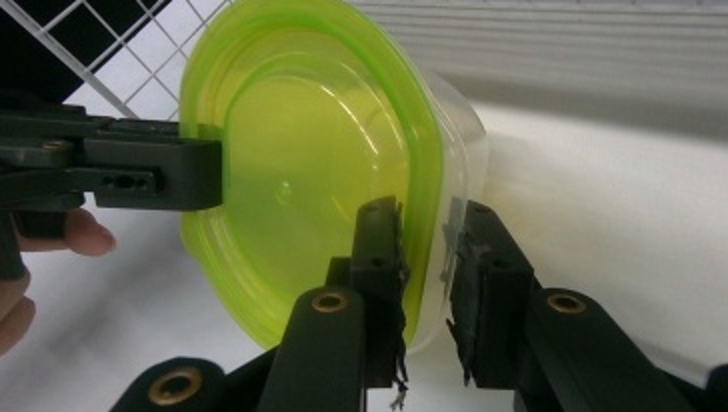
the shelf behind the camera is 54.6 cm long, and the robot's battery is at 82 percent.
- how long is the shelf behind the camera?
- the shelf is 54.6 cm long.
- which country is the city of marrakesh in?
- marrakesh is in morocco.
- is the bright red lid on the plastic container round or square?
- the lid isn't red, it's a bright yellowish green.
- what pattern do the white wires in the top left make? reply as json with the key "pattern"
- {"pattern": "grid"}
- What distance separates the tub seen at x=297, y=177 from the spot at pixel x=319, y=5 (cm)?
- The distance is about 5.3 centimeters.
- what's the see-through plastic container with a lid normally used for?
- it's normally used for storing food.
